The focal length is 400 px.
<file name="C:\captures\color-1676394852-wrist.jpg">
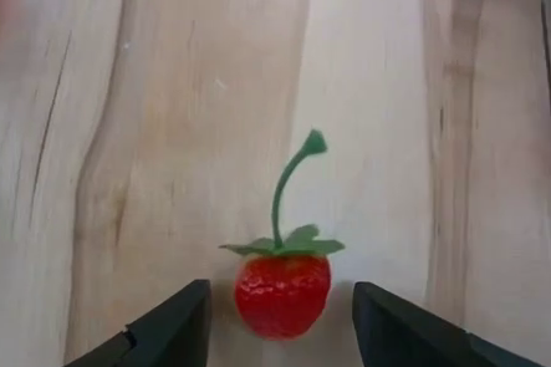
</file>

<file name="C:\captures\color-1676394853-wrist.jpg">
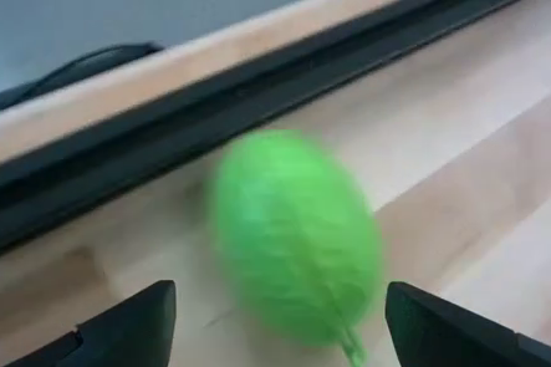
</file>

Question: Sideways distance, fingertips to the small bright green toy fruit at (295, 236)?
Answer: About 0.3 centimeters right, I think.

